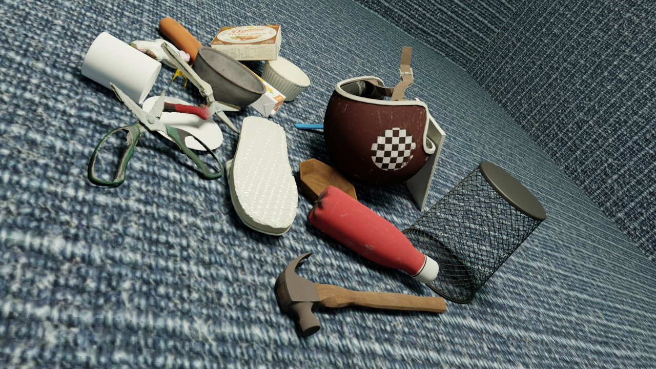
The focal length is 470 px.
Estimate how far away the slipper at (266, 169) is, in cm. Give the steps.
Edges: (249, 116), (274, 235)
Physical size parallel to the image plane ≈ 19.6 cm
Size in pixels = √((274 − 249)² + (235 − 116)²) = 122 px
Distance = focal length × physical size / size in pixels = 470 × 19.6 / 122 = 75.5 cm
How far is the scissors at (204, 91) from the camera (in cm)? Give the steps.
Edges: (162, 42), (239, 133)
Physical size parallel to the image plane ≈ 19.5 cm
Size in pixels = √((239 − 162)² + (133 − 42)²) = 119 px
Distance = focal length × physical size / size in pixels = 470 × 19.5 / 119 = 77.0 cm
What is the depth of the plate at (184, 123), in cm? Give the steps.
Edges: (145, 99), (218, 147)
Physical size parallel to the image plane ≈ 14.2 cm
Size in pixels = √((218 − 145)² + (147 − 99)²) = 87 px
Distance = focal length × physical size / size in pixels = 470 × 14.2 / 87 = 76.7 cm
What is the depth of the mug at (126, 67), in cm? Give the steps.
Edges: (88, 49), (153, 85)
Physical size parallel to the image plane ≈ 11.8 cm
Size in pixels = √((153 − 88)² + (85 − 49)²) = 74 px
Distance = focal length × physical size / size in pixels = 470 × 11.8 / 74 = 74.9 cm
